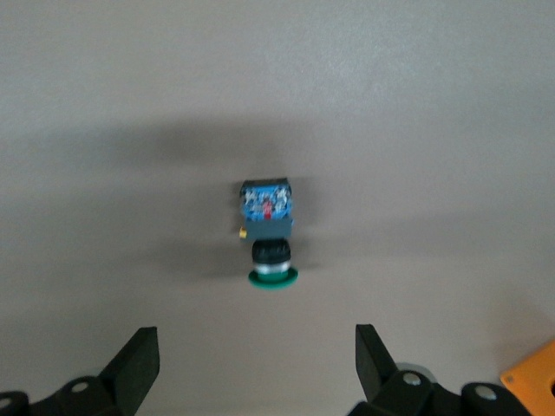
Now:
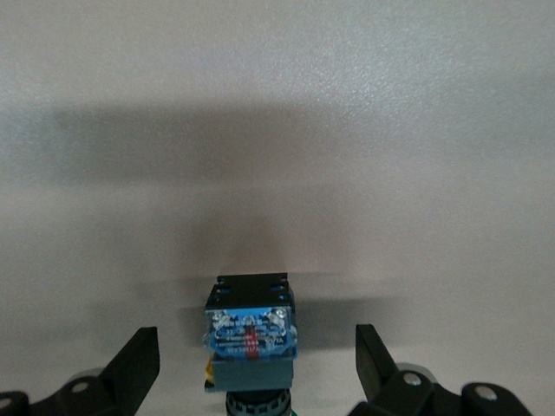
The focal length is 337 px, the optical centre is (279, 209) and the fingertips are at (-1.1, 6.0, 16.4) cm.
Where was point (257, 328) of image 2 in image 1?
[270, 200]
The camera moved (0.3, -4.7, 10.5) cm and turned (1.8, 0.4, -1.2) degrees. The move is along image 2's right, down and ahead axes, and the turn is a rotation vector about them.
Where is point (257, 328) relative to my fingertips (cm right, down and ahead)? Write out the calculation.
Same point in image 1: (270, 200)
Lens distortion: small
With the camera's turn undone = (270, 200) rotated by (-1.8, -0.4, 1.2) degrees = (268, 210)
Shift in y = 210 − 328 = -118 px
Pixels from centre = 210 − 209 = 1 px
Depth = (focal length × move down − pixels from centre × move ahead) / shift = (337 × (-4.7) − 1 × 10.5) / (-118) = (-1583.9 − 10.5) / (-118) = -1594.4 / (-118) = 13.5 cm
Right of the camera = (x − centre x) × depth / focal length = (257 − 279) × 13.5 / 337 = -0.9 cm
Down from the camera = (y − centre y) × depth / focal length = (328 − 209) × 13.5 / 337 = 4.8 cm
From the fingertips = (right, down, depth) − fingertips = (-0.9, 4.8, 13.5) − (-1.1, 6.0, 16.4) = (0.2, -1.2, -2.9) cm
Would closing now pinch that exact spot? maybe
